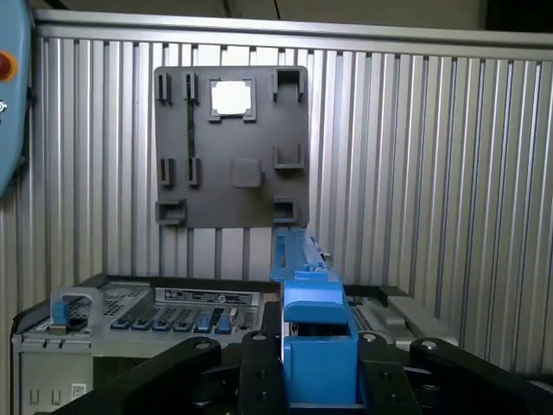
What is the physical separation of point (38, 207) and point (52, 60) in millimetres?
201

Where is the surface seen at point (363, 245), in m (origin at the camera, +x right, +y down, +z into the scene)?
(0.122, 0.046, 0.477)

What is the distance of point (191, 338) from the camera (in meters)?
0.110

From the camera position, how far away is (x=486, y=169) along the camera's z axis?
0.475 meters

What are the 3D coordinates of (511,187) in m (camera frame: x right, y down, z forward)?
(0.333, -0.035, 0.477)

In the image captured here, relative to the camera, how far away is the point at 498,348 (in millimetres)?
494

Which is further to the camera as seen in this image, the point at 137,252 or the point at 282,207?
the point at 137,252

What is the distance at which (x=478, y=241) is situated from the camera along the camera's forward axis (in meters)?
0.480

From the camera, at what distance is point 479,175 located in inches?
18.71

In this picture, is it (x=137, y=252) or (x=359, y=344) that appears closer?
(x=359, y=344)

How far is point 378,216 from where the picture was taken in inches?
18.69

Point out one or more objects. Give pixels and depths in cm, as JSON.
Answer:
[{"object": "disk", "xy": [315, 321], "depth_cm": 11.3}]

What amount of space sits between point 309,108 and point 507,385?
424 millimetres

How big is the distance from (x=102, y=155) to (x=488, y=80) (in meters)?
0.544

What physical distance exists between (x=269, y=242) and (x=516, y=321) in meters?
0.376

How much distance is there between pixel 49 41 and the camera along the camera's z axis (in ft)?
1.497

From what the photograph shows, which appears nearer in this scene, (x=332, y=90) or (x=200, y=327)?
(x=200, y=327)

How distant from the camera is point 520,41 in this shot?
0.466 m
